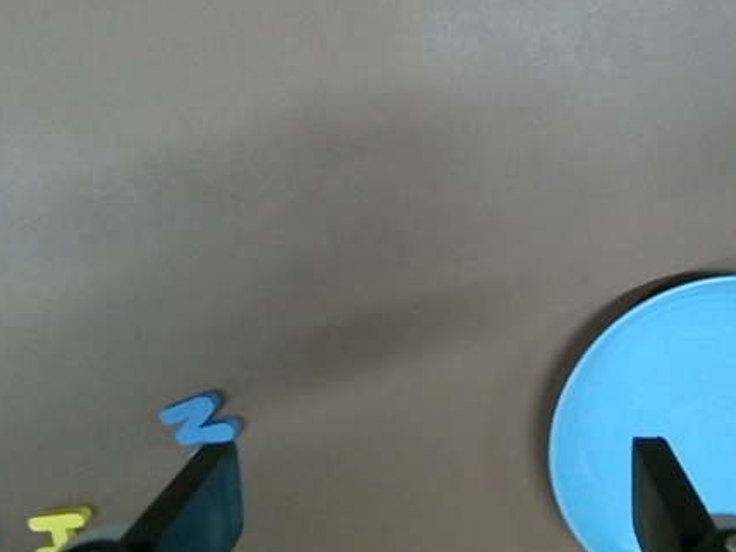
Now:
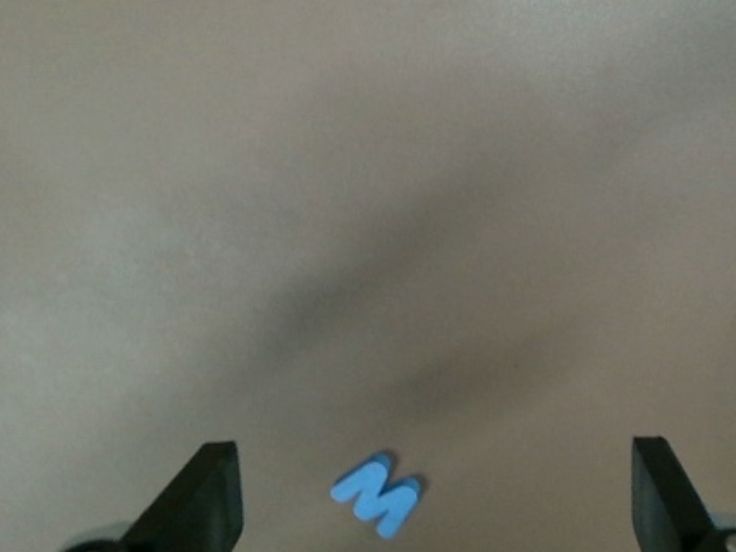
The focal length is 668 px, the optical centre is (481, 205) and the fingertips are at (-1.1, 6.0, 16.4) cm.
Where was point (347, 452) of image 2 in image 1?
[185, 385]
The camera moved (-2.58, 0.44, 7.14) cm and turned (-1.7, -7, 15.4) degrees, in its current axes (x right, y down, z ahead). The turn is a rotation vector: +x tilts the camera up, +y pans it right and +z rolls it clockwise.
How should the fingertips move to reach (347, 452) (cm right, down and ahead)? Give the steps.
In image 1: (185, 385)
Lens distortion: small
Corrected for the turn = (185, 385) rotated by (1.7, 7, -15.4) degrees = (331, 415)
Shift in y = 415 - 452 = -37 px
Pixels from centre = 415 - 205 = 210 px
Depth = (focal length · move down - pixels from centre · move ahead) / shift = (668 · 0.44 - 210 · 7.14) / (-37) = (293.92 - 1499.4) / (-37) = -1205.48 / (-37) = 32.6 cm
Right of the camera = (x - centre x) · depth / focal length = (347 - 481) · 32.6 / 668 = -6.5 cm
Down from the camera = (y - centre y) · depth / focal length = (452 - 205) · 32.6 / 668 = 12.1 cm
Offset = (right, down, depth) - fingertips = (-6.5, 12.1, 32.6) - (-1.1, 6.0, 16.4) = (-5.4, 6.1, 16.2) cm
Between the fingers? no
